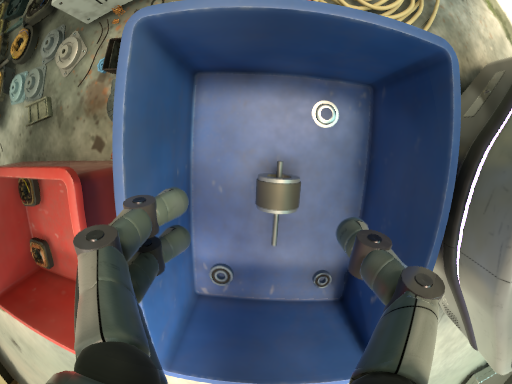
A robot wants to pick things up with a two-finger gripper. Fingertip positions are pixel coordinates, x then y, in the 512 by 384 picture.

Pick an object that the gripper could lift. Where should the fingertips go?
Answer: [[275, 215], [279, 167]]

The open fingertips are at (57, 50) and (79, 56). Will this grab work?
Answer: Yes

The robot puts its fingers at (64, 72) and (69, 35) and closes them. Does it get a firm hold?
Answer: Yes

